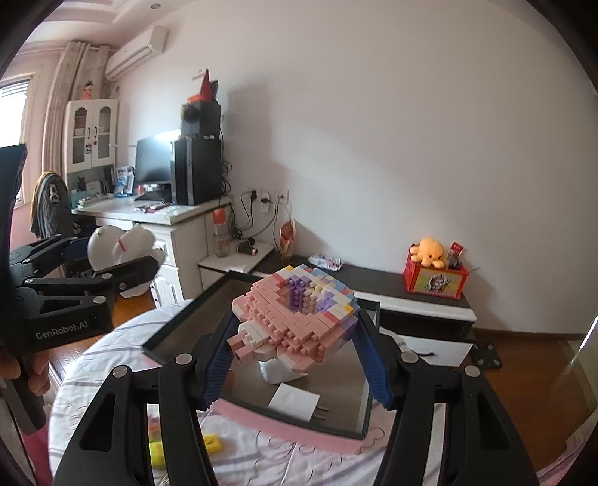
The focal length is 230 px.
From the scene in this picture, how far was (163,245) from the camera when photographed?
3.240 ft

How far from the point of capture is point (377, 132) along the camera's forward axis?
102.1cm

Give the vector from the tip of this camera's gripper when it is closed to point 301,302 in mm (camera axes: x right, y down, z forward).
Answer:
(2, -13, -13)

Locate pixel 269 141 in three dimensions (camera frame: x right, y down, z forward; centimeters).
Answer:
(-14.5, -65.9, 120.2)

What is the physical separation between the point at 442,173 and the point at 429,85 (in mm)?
511

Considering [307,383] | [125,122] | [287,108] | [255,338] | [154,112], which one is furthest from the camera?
[125,122]

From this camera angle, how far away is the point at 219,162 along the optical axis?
1.24 m

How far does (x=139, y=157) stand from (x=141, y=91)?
73.6cm

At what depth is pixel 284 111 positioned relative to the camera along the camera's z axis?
1.11 m

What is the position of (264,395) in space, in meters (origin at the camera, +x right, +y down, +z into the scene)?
(-0.036, 0.170, 0.243)

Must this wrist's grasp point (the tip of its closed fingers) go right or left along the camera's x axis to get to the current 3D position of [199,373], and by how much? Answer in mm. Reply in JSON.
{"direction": "left", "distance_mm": 33}

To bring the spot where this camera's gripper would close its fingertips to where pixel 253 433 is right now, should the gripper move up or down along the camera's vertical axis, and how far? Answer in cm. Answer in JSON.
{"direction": "down", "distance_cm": 16.1}

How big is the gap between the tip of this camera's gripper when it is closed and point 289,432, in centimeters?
15.0

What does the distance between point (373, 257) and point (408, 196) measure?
40.2 centimetres

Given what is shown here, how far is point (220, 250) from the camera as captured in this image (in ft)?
4.03

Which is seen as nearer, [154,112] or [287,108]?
[287,108]

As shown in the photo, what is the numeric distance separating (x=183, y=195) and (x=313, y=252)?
810 mm

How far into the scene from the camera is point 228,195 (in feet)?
4.56

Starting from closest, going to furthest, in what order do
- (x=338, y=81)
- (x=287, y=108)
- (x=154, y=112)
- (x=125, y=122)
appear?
(x=338, y=81)
(x=287, y=108)
(x=154, y=112)
(x=125, y=122)

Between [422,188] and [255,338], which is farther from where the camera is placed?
[422,188]

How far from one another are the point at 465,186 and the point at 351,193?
0.66 metres

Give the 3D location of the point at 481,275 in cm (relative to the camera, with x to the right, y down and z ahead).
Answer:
(116.0, 11.9, 108.0)

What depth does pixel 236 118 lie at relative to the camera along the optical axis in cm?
120.1

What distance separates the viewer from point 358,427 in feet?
0.61

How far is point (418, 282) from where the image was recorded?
103.0 cm

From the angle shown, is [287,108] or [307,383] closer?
[307,383]

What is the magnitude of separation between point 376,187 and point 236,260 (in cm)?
84.1
